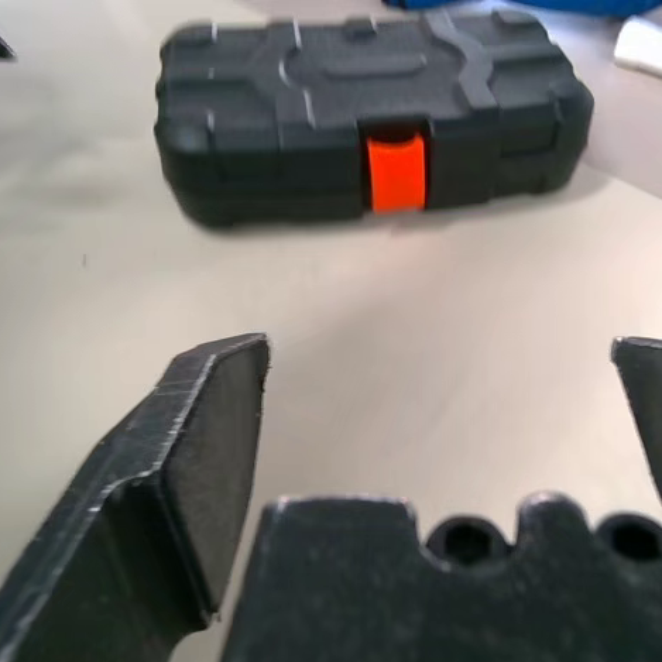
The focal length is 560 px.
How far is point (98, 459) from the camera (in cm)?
6.1
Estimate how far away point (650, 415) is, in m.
0.092
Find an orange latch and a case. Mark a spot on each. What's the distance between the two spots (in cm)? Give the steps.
Orange latch: at (395, 161), depth ≈ 26.5 cm
Case: at (290, 120), depth ≈ 25.9 cm
Gap across the image ≈ 5.3 cm
Depth gap = 26.5 − 25.9 = 0.6 cm
Distance = √(gap across the image² + depth gap²) = √(5.3² + 0.6²) = 5.3 cm
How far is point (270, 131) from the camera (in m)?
0.259
